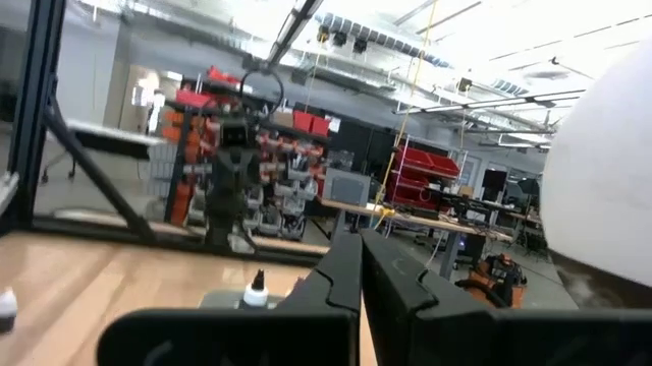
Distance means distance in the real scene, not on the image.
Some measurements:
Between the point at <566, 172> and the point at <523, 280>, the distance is 296.1 cm.
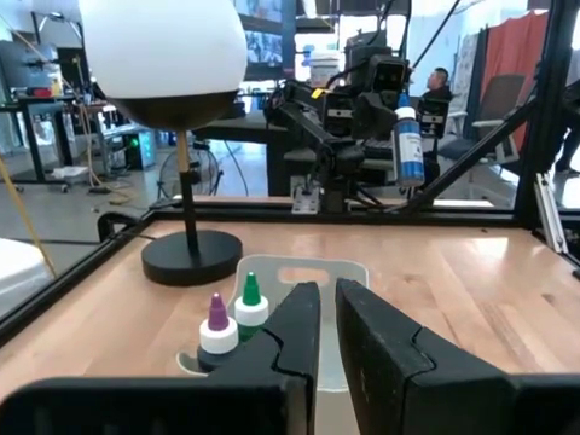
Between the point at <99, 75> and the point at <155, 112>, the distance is 7.4 cm.
